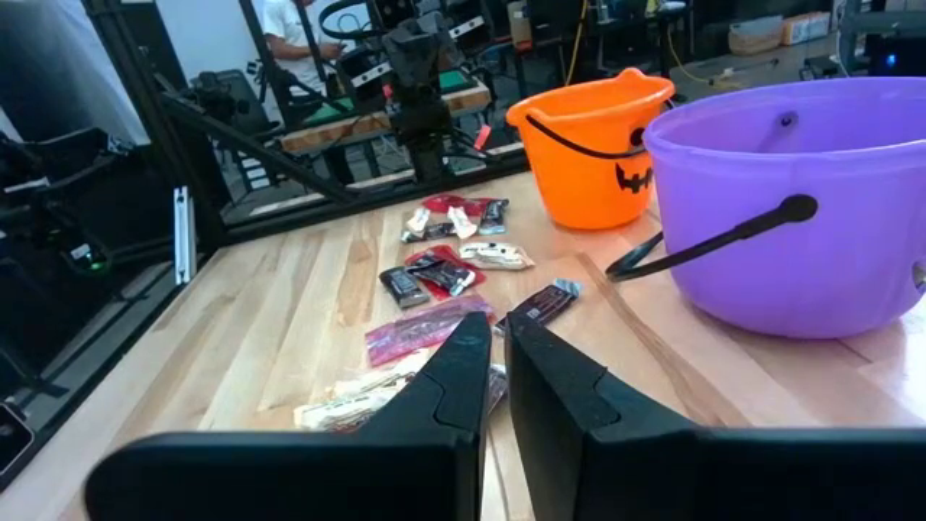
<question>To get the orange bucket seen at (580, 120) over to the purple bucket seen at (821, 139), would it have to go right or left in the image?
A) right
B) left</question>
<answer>A</answer>
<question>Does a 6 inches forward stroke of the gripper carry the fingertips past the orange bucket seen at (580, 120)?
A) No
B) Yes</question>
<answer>A</answer>
